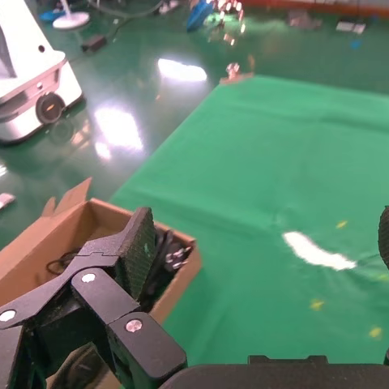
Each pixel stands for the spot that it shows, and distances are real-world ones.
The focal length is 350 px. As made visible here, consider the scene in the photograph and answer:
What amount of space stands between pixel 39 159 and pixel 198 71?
4.008ft

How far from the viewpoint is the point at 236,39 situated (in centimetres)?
283.9

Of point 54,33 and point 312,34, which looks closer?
point 312,34

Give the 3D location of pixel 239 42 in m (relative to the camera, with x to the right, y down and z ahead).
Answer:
(0.362, -1.208, 2.785)

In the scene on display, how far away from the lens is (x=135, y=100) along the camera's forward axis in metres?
2.433

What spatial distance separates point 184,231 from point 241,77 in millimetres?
432

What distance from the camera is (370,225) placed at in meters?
0.451

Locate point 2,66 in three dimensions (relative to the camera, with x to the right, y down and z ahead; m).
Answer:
(-1.030, -0.693, 2.079)

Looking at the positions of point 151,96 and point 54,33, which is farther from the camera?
point 54,33

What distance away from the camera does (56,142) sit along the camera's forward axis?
2.192 metres

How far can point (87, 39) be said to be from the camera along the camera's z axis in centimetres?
326.5

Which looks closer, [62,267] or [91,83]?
[62,267]

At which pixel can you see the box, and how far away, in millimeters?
(6, 276), 454 millimeters

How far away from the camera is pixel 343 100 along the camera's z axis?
2.159 feet

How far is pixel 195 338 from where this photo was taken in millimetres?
392

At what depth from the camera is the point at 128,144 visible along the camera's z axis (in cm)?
209.2

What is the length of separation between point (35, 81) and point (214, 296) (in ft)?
6.826

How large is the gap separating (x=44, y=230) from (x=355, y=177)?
449 mm
